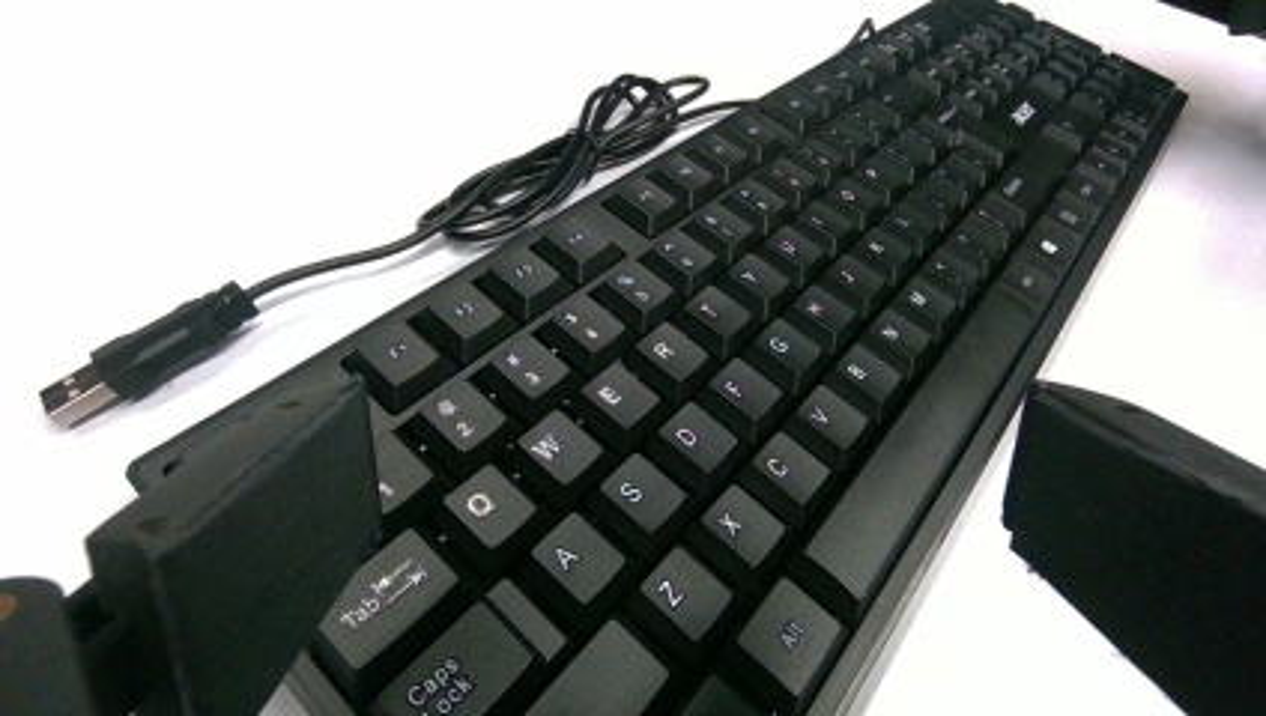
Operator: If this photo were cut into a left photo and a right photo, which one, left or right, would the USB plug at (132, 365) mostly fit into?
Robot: left
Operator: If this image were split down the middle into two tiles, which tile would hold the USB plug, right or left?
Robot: left
